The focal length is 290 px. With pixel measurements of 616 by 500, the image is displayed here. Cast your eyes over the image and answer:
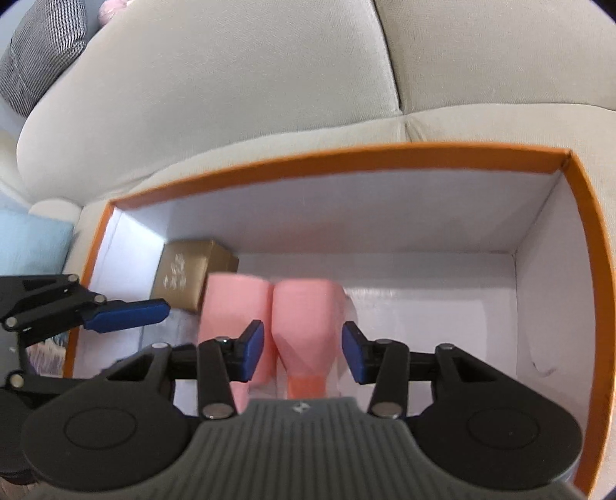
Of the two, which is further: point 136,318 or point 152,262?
point 152,262

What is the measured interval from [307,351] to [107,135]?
447 mm

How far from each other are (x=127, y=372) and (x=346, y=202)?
0.430 feet

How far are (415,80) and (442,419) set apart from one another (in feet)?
1.04

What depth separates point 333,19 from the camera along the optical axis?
0.20m

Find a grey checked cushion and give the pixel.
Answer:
(42, 54)

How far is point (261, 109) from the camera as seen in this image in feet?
0.99

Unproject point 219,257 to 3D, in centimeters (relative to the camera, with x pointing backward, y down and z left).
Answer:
(-21.1, -0.6, 6.9)

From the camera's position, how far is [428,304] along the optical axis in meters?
0.17

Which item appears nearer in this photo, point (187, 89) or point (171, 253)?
point (171, 253)

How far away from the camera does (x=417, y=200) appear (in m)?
0.14

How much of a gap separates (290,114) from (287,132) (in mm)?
25

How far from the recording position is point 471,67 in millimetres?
212

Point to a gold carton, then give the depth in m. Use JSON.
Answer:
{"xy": [184, 273], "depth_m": 0.201}

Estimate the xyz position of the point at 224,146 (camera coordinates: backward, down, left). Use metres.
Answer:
(-0.346, -0.157, 0.113)

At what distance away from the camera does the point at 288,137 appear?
1.024 ft

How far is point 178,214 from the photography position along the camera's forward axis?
0.18 m

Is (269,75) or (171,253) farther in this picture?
(269,75)

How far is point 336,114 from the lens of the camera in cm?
29.8
